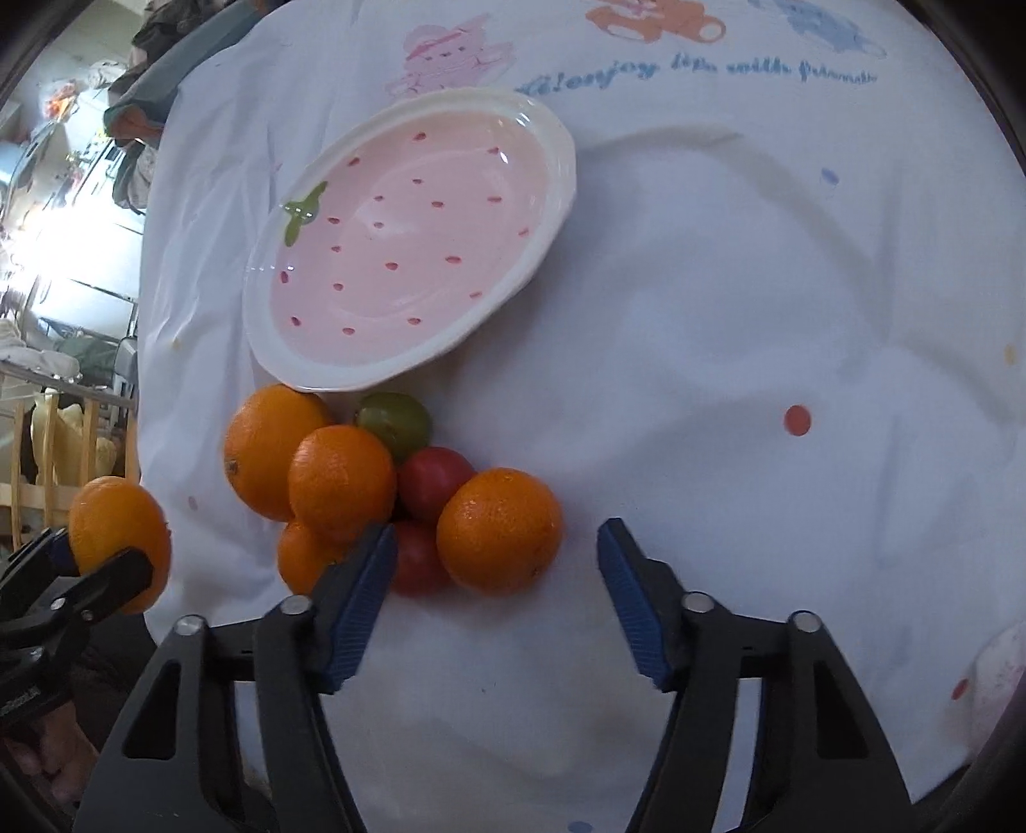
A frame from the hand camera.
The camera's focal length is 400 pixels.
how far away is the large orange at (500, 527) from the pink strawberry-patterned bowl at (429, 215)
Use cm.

16.9 centimeters.

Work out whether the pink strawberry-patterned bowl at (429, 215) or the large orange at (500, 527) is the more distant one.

The pink strawberry-patterned bowl.

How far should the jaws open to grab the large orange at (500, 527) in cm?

4.3 centimeters.

